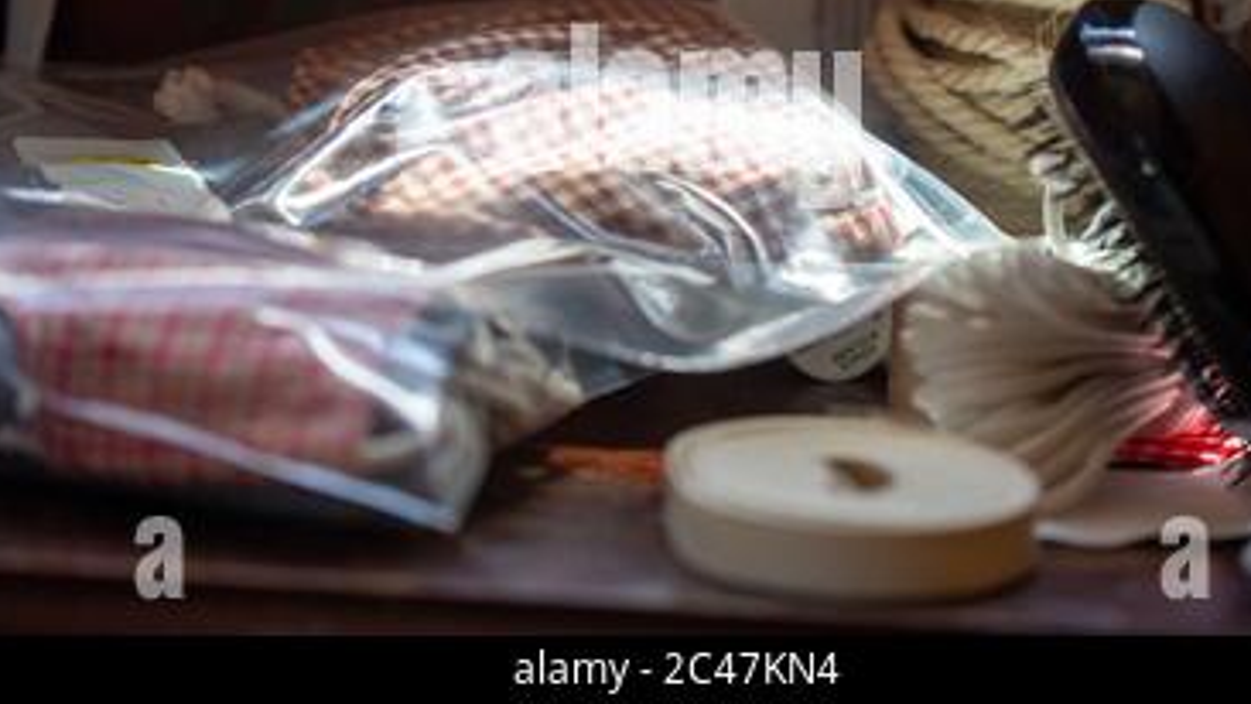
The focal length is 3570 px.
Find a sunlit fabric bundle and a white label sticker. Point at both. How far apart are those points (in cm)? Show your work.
Sunlit fabric bundle: pixel (593, 134), depth ≈ 84.7 cm
White label sticker: pixel (124, 176), depth ≈ 87.3 cm
Difference in the image plane ≈ 11.6 cm
Depth difference = 87.3 − 84.7 = 2.6 cm
Distance = √(difference in the image plane² + depth difference²) = √(11.6² + 2.6²) = 11.9 cm
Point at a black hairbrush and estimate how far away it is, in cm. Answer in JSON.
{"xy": [1204, 203], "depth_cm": 77.1}
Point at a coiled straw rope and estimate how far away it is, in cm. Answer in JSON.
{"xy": [992, 56], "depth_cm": 91.1}
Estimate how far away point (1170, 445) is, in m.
0.821
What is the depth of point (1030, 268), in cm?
80.9
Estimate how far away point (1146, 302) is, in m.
0.806
